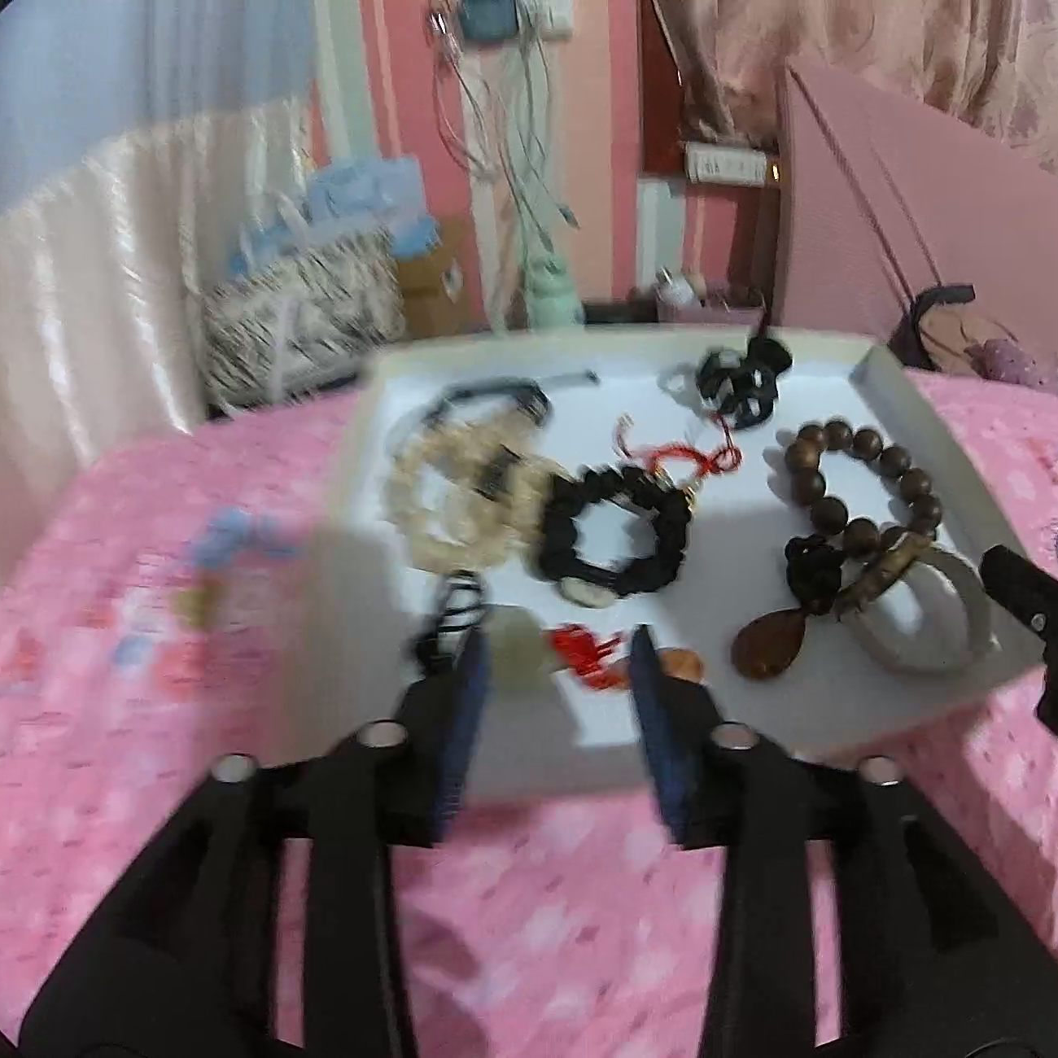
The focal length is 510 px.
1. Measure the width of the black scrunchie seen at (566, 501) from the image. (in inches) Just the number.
2.4
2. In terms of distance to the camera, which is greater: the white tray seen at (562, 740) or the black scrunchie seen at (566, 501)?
black scrunchie
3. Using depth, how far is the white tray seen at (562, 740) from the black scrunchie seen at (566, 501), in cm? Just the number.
9.7
